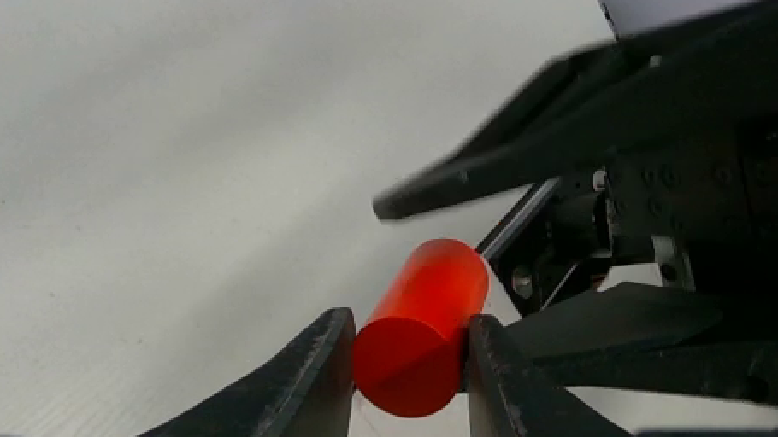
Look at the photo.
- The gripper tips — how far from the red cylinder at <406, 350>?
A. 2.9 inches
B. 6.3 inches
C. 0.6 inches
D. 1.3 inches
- C.
